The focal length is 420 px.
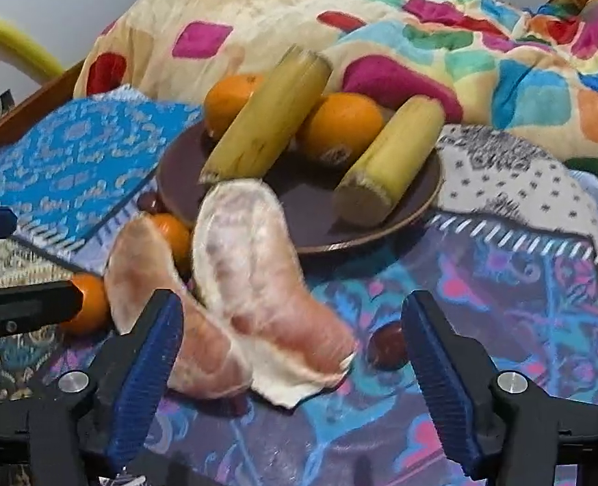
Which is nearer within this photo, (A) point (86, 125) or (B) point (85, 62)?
(A) point (86, 125)

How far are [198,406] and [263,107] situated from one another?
0.17m

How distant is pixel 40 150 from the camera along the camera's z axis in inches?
13.41

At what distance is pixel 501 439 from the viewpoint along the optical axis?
67 millimetres

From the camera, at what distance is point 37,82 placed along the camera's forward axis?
1.21 m

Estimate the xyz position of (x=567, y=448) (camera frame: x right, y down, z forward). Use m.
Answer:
(0.053, 0.042, 0.064)

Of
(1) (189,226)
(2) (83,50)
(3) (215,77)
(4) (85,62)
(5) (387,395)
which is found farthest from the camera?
(2) (83,50)

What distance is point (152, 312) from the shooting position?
0.337 ft

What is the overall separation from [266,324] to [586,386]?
0.530ft

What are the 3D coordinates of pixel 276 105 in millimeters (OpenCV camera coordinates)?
(-13, -82, 246)

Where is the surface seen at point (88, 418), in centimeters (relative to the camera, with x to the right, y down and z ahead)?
(-4.1, 3.6, 7.1)

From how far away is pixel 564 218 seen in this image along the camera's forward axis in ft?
0.82

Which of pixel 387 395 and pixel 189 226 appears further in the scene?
pixel 189 226

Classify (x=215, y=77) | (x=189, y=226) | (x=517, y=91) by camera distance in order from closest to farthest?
(x=189, y=226) < (x=517, y=91) < (x=215, y=77)

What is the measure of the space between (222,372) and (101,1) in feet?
5.69

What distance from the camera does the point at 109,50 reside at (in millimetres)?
668

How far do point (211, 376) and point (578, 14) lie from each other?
44.61 inches

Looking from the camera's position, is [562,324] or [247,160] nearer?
[562,324]

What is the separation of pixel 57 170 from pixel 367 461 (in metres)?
0.32

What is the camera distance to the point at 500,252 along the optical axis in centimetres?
23.7

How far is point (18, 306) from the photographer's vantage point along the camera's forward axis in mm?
134

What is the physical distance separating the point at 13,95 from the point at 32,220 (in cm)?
124.2

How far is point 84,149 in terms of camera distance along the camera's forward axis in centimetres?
34.0
